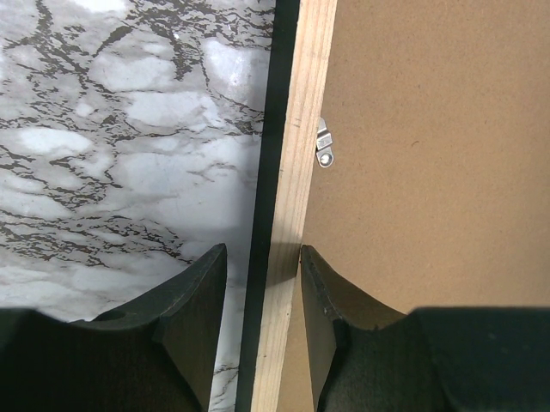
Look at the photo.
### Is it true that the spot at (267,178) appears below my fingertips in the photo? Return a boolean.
false

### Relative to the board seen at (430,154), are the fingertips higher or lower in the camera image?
lower

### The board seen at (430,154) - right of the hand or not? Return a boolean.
true

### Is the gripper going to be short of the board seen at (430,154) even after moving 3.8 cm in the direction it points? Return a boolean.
true

